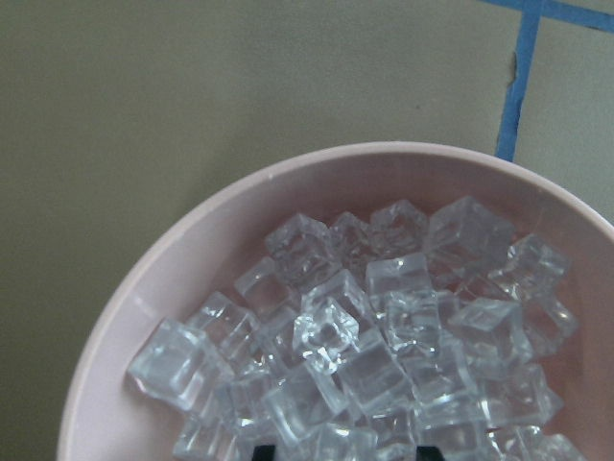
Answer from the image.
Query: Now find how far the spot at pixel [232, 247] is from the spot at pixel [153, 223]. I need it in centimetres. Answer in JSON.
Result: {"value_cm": 7.4}
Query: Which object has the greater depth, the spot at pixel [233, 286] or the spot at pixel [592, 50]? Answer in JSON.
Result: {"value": "spot at pixel [592, 50]"}
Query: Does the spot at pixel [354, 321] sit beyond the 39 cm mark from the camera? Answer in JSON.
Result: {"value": false}
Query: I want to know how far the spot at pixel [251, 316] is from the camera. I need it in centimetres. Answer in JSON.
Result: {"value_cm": 18.5}
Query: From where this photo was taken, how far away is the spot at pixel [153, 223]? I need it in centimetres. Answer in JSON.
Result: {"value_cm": 22.7}
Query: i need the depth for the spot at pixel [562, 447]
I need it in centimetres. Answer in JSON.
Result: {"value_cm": 18.1}
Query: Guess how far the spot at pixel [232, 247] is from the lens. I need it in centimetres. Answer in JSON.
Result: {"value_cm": 17.3}
